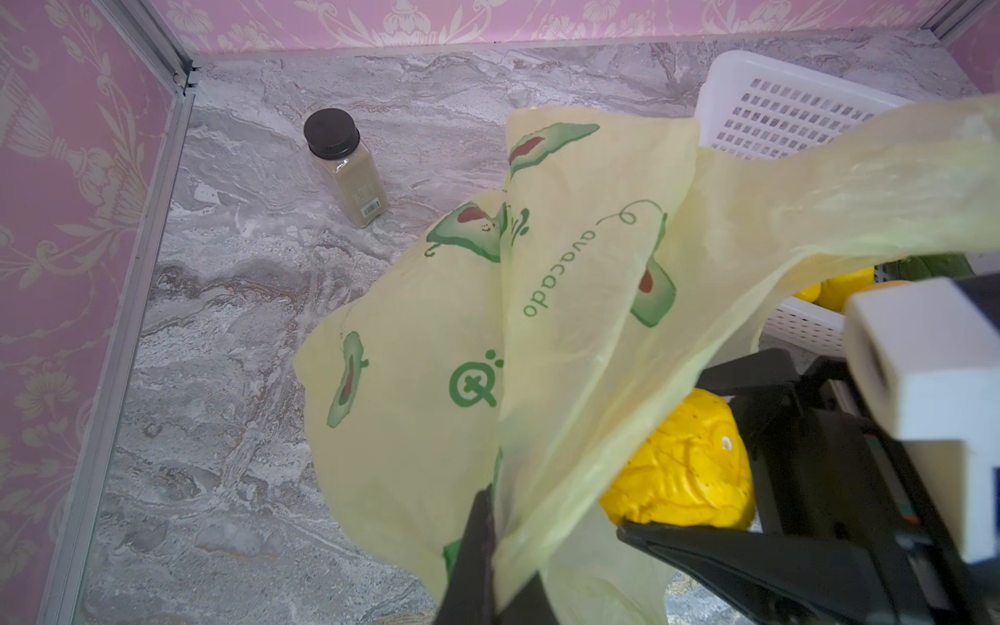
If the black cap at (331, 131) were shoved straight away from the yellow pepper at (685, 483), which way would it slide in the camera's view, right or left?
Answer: Left
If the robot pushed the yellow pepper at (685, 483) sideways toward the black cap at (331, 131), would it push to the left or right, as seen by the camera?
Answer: Left
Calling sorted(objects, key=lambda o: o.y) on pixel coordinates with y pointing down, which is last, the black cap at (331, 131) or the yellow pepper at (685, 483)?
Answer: The yellow pepper
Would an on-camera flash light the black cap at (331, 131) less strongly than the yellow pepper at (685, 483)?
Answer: Yes
